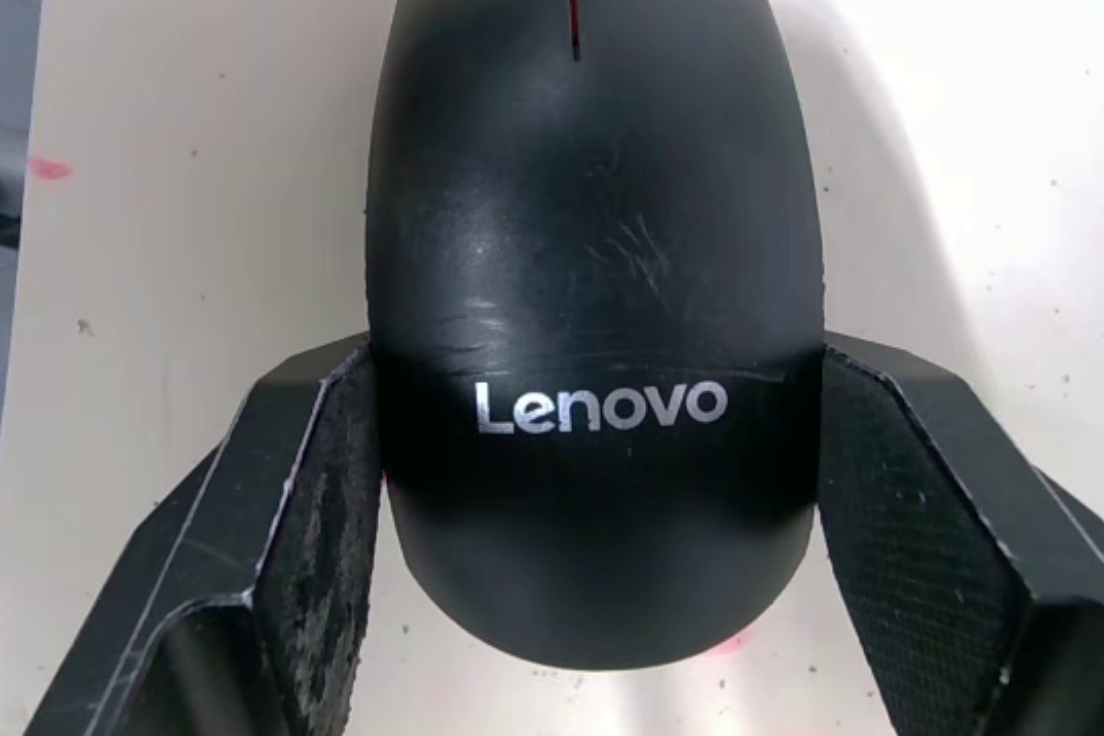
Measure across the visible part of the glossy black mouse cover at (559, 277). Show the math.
Physical size ≈ 5.3 cm
Edge pixels: (366, 277), (821, 277)
Apparent size = 821 - 366 = 455 px
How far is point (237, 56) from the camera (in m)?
0.160
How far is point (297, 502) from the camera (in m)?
0.063
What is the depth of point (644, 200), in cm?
8.5
